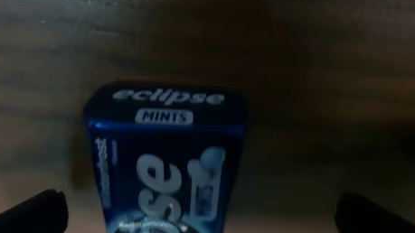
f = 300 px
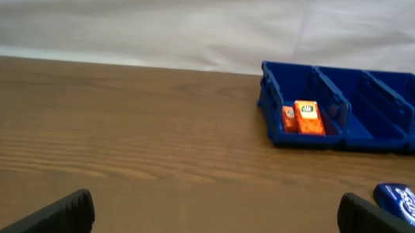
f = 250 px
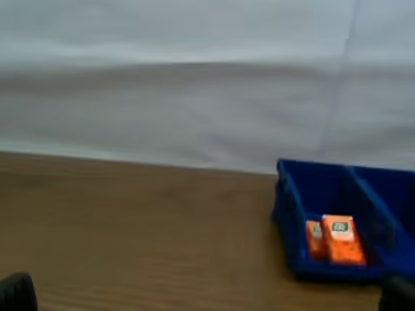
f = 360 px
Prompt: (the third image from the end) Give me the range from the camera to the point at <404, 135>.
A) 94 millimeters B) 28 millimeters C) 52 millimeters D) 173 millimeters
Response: A

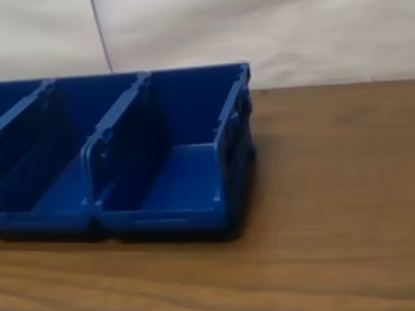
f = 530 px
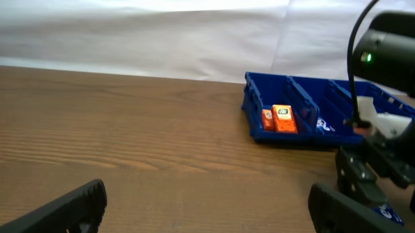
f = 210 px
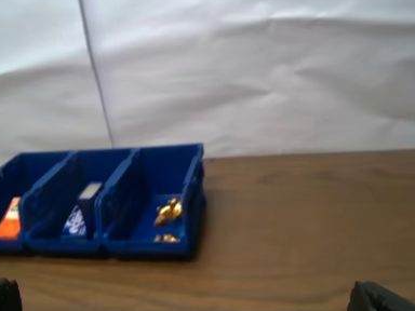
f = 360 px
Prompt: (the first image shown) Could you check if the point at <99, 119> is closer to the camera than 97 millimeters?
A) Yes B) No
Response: A

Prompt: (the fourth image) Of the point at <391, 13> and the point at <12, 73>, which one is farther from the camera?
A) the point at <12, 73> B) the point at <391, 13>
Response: A

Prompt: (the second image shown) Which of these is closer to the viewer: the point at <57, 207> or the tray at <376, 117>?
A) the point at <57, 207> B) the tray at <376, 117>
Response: A

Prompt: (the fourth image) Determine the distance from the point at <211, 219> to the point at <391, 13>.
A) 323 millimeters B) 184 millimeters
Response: A

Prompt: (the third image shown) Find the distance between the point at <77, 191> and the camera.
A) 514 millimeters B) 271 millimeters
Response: A

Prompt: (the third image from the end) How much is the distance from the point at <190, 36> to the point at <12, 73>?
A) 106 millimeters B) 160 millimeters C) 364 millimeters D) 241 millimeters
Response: D

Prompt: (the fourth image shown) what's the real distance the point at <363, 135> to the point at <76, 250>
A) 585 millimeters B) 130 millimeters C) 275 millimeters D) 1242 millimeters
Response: C

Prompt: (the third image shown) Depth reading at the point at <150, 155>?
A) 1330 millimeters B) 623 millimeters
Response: B

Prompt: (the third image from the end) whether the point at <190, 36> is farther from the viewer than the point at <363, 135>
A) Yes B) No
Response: A

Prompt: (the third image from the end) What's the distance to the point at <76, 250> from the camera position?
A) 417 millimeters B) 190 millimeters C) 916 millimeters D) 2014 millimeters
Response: A

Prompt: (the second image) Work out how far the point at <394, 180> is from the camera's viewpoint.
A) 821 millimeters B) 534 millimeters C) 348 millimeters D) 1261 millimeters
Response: C

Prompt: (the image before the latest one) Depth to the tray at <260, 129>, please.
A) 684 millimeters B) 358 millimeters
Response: B

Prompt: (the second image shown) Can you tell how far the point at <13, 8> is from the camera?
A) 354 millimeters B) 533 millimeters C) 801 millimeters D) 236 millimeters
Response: B

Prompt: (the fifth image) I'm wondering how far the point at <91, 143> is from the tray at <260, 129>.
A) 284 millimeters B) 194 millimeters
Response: A

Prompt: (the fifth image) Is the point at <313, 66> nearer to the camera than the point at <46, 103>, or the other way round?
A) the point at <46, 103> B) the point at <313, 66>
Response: A

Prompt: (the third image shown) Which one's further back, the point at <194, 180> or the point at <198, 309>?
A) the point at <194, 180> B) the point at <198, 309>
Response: A

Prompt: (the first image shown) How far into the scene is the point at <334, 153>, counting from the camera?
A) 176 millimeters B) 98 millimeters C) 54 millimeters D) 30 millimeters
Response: B

